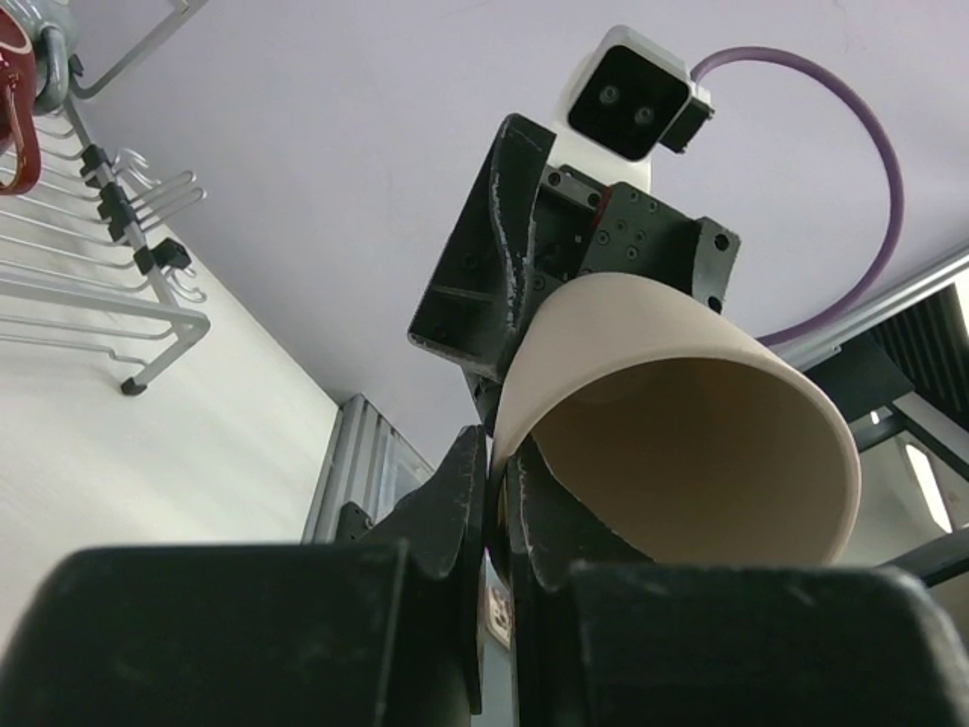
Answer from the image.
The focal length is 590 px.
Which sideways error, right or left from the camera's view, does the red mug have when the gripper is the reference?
Left.
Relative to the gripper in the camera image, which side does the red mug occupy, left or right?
Left.
